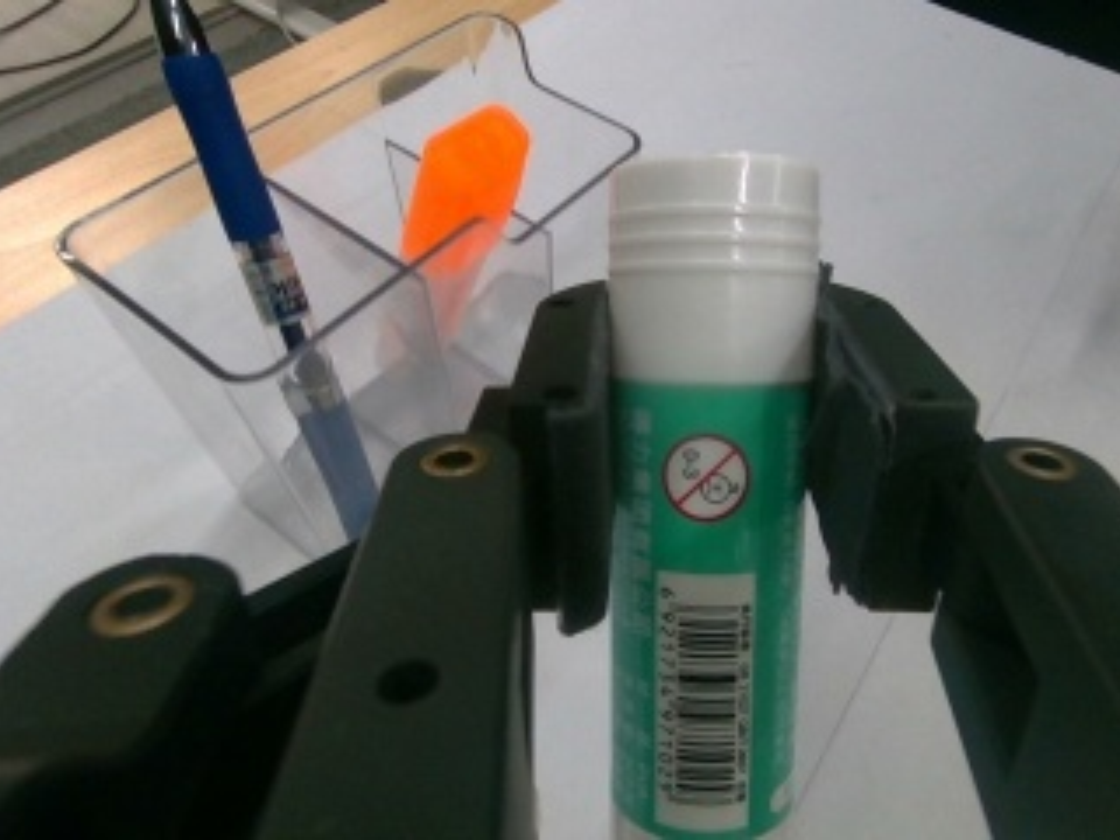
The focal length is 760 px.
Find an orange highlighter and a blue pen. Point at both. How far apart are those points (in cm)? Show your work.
Orange highlighter: at (470, 169), depth ≈ 16.3 cm
Blue pen: at (194, 68), depth ≈ 15.4 cm
Offset in the image plane ≈ 5.7 cm
Depth offset = 16.3 − 15.4 = 0.9 cm
Distance = √(offset in the image plane² + depth offset²) = √(5.7² + 0.9²) = 5.8 cm
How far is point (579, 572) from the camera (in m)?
0.08
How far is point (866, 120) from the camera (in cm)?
38.1
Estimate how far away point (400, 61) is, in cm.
20.0
